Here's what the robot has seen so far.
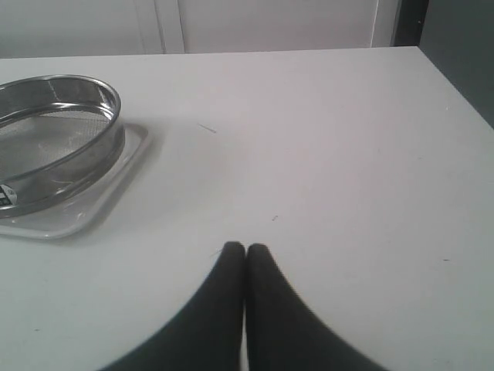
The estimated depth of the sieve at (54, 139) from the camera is 46.6 centimetres.
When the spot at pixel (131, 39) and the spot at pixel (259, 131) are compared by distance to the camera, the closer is the spot at pixel (259, 131).
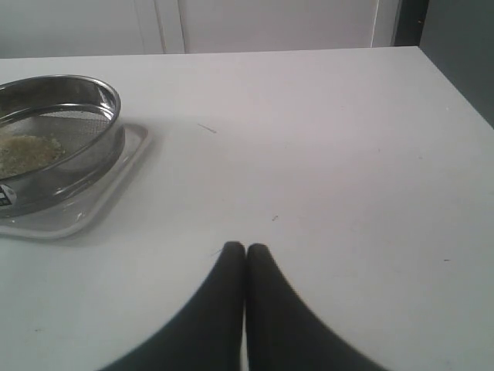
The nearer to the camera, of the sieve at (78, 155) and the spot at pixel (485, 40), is the sieve at (78, 155).
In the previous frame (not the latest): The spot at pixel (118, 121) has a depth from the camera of 41.2 centimetres.
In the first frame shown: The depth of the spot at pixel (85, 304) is 28.7 centimetres.
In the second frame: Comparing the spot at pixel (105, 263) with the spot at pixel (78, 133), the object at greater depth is the spot at pixel (78, 133).
